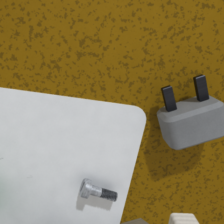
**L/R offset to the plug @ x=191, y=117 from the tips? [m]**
For the plug @ x=191, y=117: 0.074 m to the right.

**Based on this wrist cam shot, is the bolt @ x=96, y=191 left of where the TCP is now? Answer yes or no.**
no

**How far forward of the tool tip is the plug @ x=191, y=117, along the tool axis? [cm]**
I'd say 6.1 cm.

